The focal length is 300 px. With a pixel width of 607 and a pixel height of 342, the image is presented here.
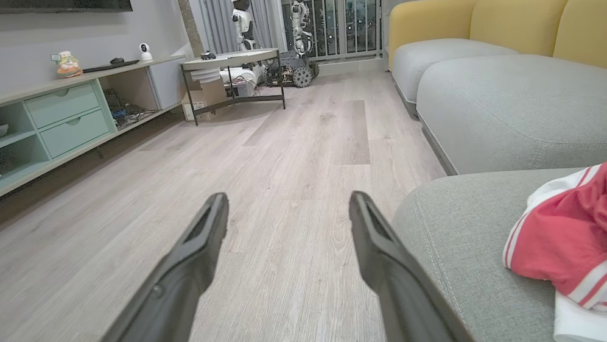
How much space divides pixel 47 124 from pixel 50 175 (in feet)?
1.841

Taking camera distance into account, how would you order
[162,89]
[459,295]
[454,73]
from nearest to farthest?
1. [459,295]
2. [454,73]
3. [162,89]

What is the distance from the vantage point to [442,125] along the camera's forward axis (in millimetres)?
1175

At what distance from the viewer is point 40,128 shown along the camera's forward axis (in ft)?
4.334

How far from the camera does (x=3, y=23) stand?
1415 millimetres

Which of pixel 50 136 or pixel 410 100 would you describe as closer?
pixel 50 136

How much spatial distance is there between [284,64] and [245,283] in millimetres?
2958

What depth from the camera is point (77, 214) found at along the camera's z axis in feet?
4.191

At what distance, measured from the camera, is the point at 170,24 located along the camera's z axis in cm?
280.2

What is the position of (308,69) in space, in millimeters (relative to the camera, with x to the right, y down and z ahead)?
(64, -1131, 3351)

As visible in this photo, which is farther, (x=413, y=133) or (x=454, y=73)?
(x=413, y=133)

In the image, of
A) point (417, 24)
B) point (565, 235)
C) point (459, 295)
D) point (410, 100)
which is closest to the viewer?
point (565, 235)

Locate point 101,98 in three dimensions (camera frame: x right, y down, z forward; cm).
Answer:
(-115.1, -41.1, 164.9)

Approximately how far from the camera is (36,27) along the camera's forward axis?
5.212ft

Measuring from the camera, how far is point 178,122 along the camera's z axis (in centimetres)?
249.8

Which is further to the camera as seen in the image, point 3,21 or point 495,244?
point 3,21

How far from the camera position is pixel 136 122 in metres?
1.943

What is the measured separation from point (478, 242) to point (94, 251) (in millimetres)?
1150

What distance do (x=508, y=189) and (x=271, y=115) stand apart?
2019 millimetres

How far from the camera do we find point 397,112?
79.73 inches

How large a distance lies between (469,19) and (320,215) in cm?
237.4

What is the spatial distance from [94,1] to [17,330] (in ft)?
6.684

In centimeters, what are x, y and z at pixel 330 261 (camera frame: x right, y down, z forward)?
(7.6, 25.2, 87.1)
